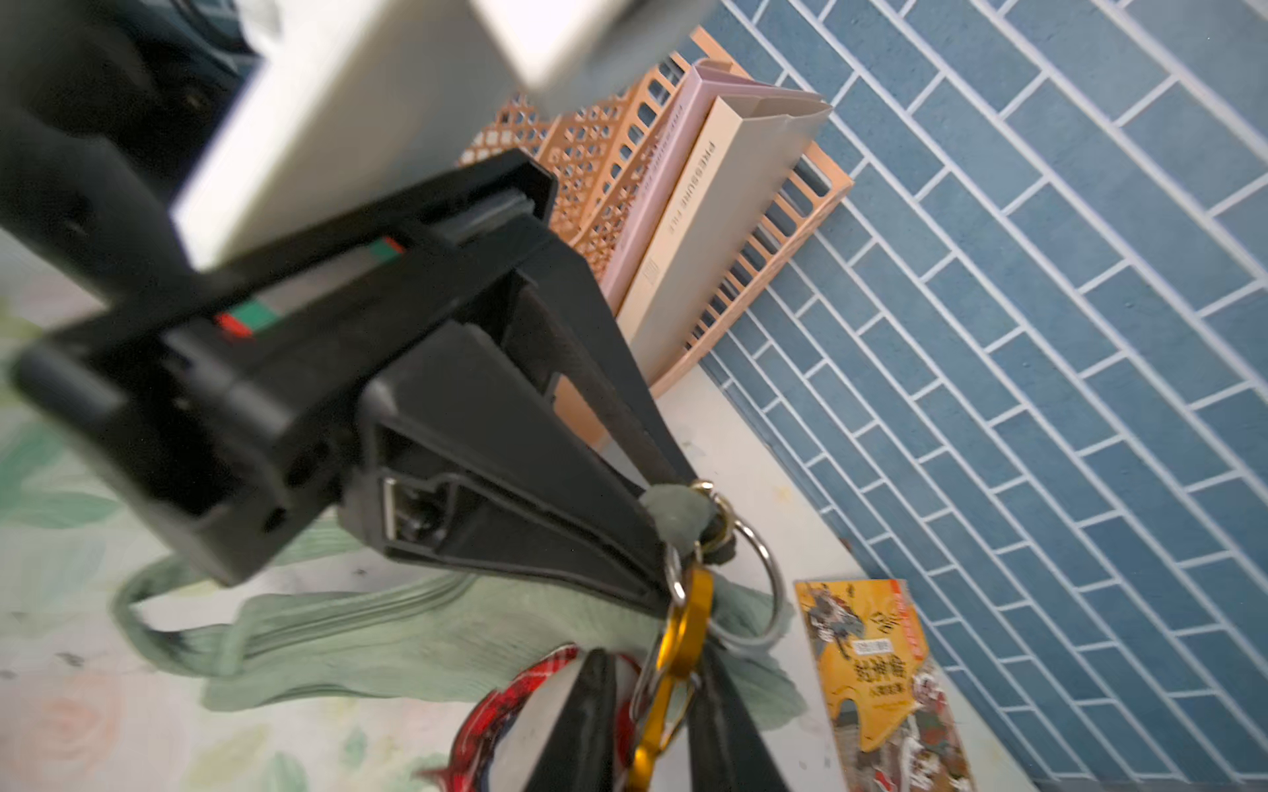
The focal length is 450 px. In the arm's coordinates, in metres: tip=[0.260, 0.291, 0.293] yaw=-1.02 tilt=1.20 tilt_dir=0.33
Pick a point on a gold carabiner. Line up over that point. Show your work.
Gold carabiner: pixel (675, 659)
Spot straight below the gripper: (643, 664)
Gap right in the image ≈ 0.001 m
Gap up in the image ≈ -0.001 m
Image right, in the arm's axes = (cos(yaw), sin(yaw)) = (cos(-1.02), sin(-1.02)) = (0.523, -0.852)
Image up, in the arm's axes = (-sin(yaw), cos(yaw)) = (0.852, 0.523)
Move = gap right · image right + gap up · image up = 0.001 · (0.523, -0.852) + (-0.001) · (0.852, 0.523) = (0.000, -0.001) m
Target = tip + move = (0.260, 0.291) + (0.000, -0.001) = (0.260, 0.290) m
Length of the move = √(0.000² + (-0.001)²) = 0.001 m
Lined up before the move (within 0.02 m)? 0.001 < 0.02, so yes
